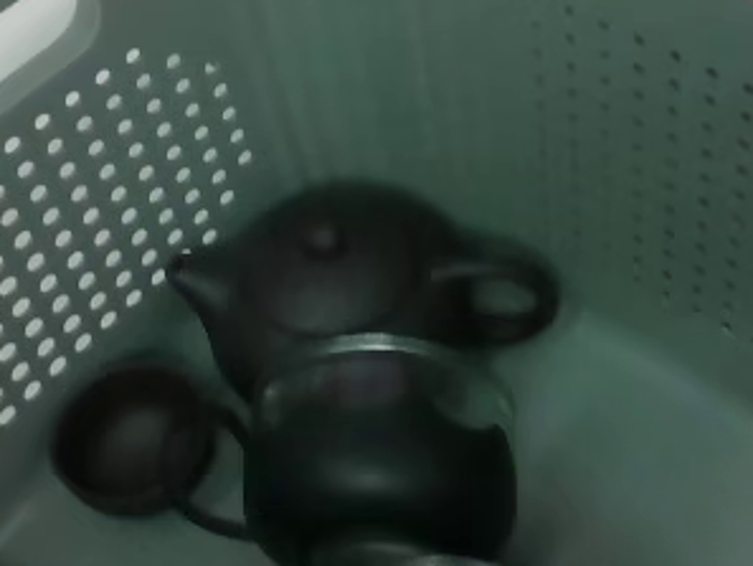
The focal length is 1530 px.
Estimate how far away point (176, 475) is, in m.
0.459
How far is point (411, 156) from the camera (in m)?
0.483
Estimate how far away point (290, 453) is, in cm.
42.2
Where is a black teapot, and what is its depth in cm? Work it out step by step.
Location: (348, 255)
Endpoints: (193, 308), (491, 248)
Apparent span = sqrt((491 - 193)**2 + (308 - 248)**2) = 304 px
Actual span ~ 9.4 cm
Depth = focal length * actual span / apparent span = 1530 * 9.4 / 304 = 47.3 cm
